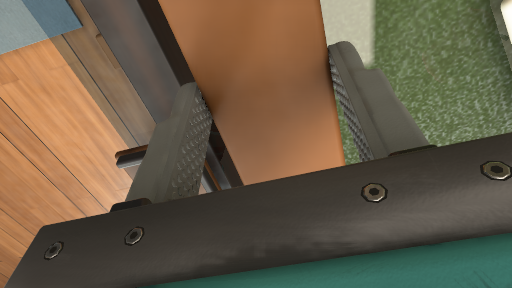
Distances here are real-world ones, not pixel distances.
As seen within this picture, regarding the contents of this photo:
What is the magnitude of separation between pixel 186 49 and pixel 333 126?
7.8 cm

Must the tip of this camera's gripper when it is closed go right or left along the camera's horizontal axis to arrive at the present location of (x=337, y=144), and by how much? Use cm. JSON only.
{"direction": "right", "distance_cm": 3.8}

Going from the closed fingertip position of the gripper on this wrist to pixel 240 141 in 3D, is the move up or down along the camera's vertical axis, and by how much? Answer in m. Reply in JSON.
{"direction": "down", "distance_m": 0.028}

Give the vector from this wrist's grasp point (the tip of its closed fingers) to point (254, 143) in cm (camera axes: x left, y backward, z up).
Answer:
(0.6, -1.4, -2.9)

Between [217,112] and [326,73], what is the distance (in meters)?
0.05

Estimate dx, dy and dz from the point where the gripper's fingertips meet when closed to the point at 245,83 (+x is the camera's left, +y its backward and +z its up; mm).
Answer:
(9, 9, -2)

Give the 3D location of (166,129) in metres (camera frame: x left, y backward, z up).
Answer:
(0.035, -0.122, 0.006)

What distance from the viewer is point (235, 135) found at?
16.0 centimetres

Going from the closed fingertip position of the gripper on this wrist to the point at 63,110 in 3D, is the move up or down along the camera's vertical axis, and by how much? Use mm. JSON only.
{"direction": "up", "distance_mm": 102}

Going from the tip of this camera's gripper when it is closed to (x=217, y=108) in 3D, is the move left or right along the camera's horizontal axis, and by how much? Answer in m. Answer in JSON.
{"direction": "left", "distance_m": 0.023}

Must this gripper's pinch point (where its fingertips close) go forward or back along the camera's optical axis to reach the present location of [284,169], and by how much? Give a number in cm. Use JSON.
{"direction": "forward", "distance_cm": 2.5}

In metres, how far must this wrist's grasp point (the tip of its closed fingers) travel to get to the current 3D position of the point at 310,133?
0.04

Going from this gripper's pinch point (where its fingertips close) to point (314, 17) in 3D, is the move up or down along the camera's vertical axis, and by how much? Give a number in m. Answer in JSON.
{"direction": "up", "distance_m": 0.020}

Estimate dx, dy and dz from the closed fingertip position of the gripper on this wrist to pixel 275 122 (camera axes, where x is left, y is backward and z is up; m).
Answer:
(-0.005, -0.005, -0.019)

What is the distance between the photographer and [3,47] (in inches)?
41.79

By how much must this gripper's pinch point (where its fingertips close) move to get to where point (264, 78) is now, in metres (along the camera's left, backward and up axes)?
(0.001, 0.010, -0.001)

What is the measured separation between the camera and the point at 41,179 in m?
1.49

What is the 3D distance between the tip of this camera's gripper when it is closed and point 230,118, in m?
0.03

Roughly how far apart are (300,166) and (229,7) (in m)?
0.09

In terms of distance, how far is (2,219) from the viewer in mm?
1687
